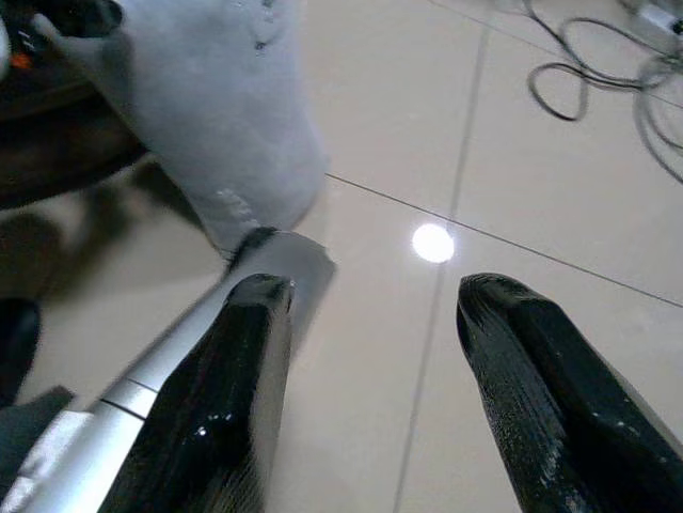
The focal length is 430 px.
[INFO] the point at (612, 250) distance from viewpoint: 85.6cm.
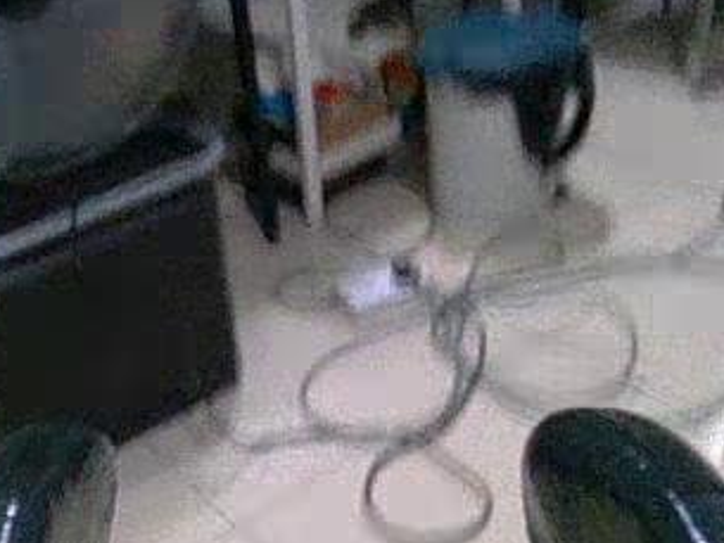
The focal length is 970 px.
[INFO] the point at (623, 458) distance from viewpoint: 8.9cm.
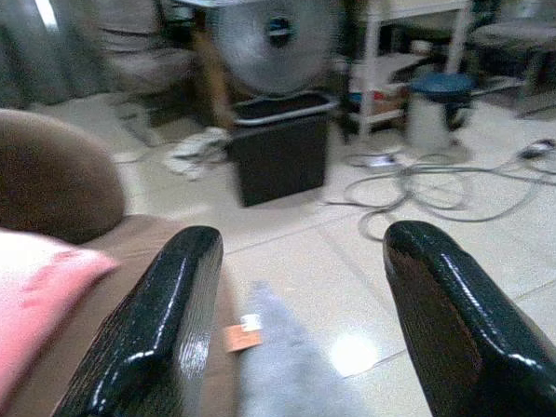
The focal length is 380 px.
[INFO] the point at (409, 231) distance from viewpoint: 9.5cm.
